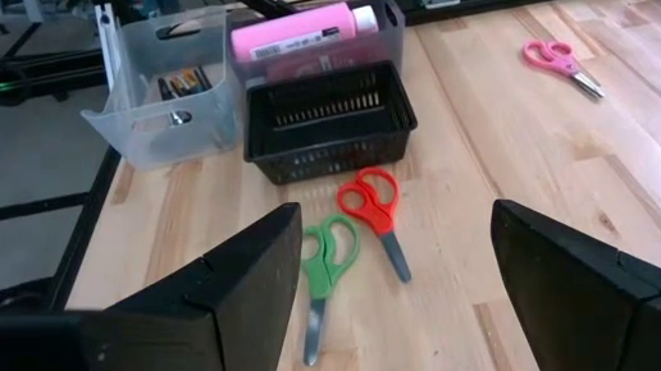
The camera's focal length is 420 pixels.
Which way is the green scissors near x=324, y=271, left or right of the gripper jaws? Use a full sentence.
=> The lateral correction needed for the green scissors near x=324, y=271 is to the left.
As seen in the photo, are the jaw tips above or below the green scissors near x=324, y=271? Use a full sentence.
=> In the photo, the jaw tips are above the green scissors near x=324, y=271.
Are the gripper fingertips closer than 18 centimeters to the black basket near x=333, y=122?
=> no
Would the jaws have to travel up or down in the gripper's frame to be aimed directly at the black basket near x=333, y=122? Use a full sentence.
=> In the gripper's frame, pointing straight at the black basket near x=333, y=122 requires the gripper to move down.
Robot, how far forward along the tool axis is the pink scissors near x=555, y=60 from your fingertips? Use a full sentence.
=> Depth-wise, along the approach, the pink scissors near x=555, y=60 lies in front of the fingers by 39.7 centimeters.
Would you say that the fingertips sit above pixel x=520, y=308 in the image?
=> Yes.
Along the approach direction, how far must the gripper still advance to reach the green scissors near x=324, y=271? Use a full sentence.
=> The gripper's remaining advance to be level with the green scissors near x=324, y=271 is 17.8 centimeters.
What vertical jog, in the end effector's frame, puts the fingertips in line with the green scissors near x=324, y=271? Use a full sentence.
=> The up/down move of the end effector in its own frame that lines it up with the green scissors near x=324, y=271 is 14.8 centimeters down.
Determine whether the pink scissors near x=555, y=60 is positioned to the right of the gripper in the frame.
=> yes
